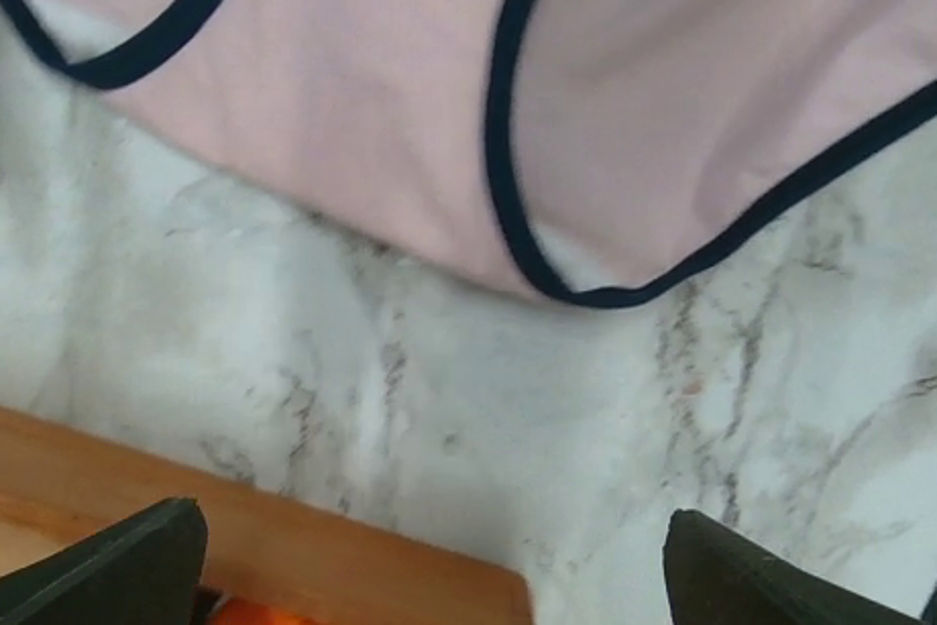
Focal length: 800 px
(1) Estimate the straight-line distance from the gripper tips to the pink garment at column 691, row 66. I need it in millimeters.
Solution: It measures 135 millimeters.
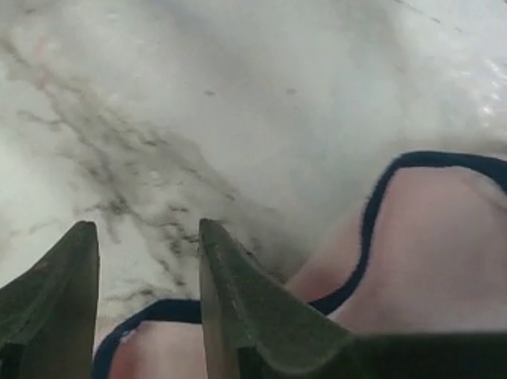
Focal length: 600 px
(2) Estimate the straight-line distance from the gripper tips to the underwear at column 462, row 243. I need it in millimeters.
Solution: It measures 84 millimeters.
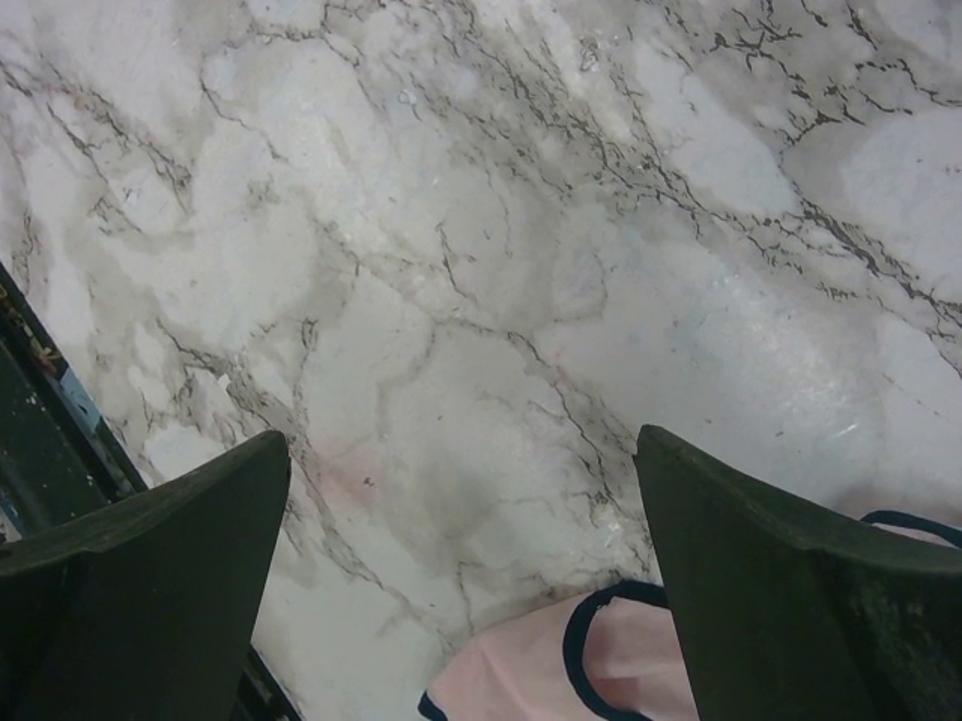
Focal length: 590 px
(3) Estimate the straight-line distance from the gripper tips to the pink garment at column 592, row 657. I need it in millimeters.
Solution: It measures 124 millimeters.
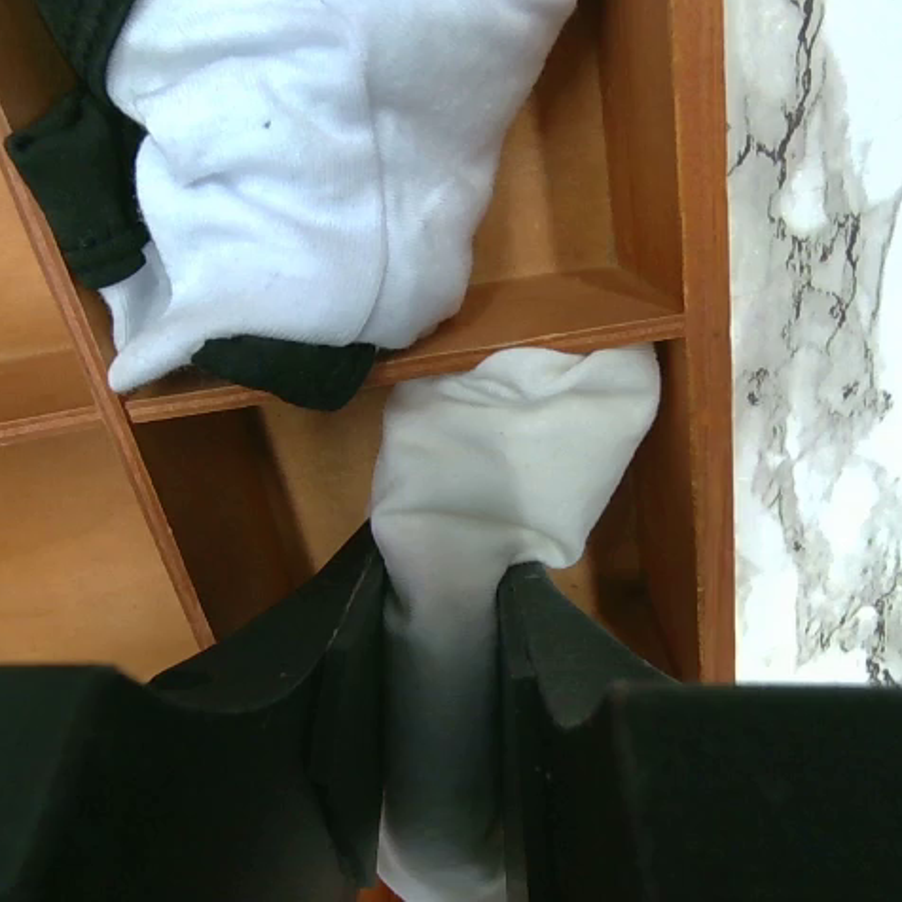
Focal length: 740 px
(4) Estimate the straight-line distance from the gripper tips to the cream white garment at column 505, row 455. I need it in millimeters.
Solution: It measures 44 millimeters.
